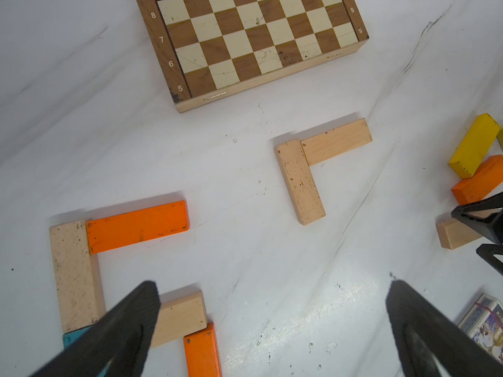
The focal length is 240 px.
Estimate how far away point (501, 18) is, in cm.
38.3
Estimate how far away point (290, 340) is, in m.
0.26
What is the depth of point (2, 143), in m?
0.23
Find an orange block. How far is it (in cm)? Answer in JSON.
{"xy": [149, 223], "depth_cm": 23.6}
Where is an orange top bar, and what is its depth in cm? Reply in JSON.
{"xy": [200, 342], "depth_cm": 23.3}
